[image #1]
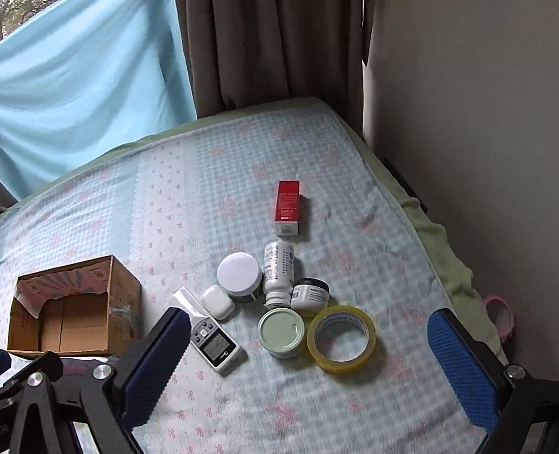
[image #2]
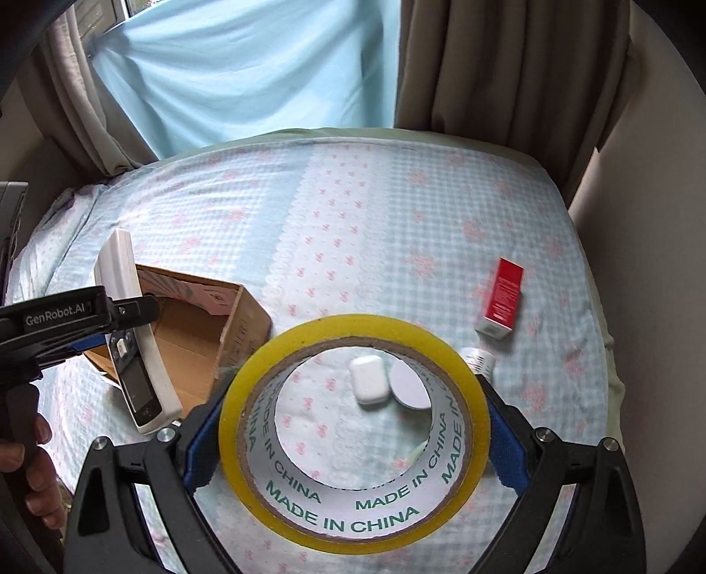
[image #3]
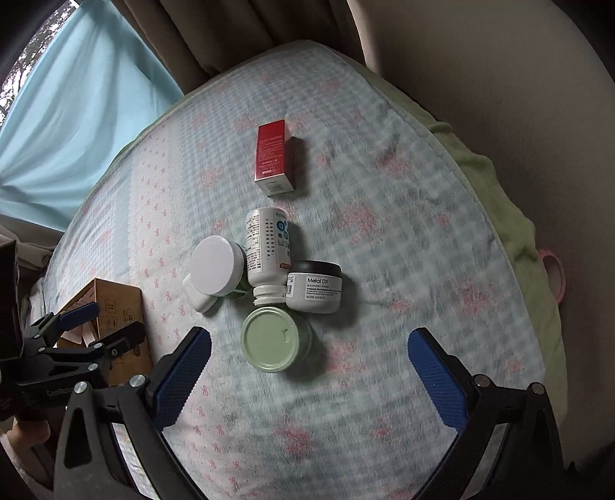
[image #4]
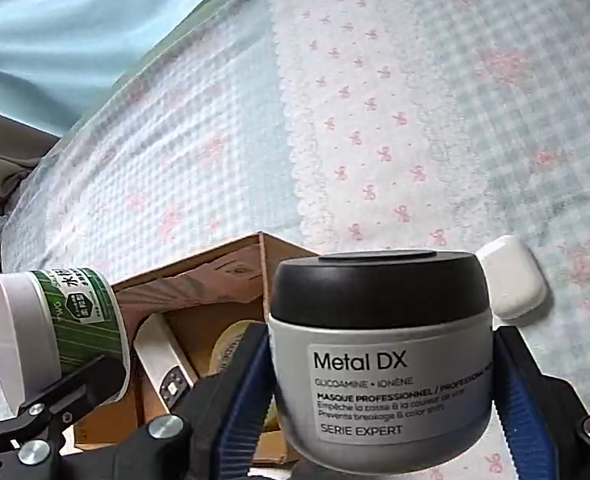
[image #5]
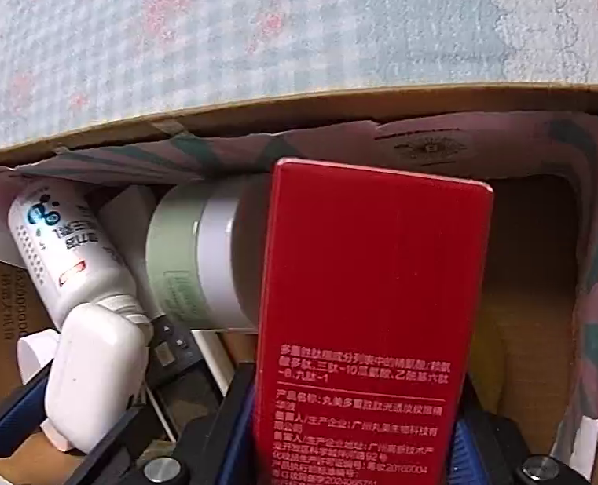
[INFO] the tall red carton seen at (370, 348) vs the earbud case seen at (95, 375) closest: the tall red carton
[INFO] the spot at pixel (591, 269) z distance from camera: 138 millimetres
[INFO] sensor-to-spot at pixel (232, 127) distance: 147 millimetres
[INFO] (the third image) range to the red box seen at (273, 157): 281 millimetres
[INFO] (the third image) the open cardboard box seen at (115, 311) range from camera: 279 millimetres
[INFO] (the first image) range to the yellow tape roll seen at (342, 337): 395 millimetres
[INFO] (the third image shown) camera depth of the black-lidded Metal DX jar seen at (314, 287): 219 millimetres
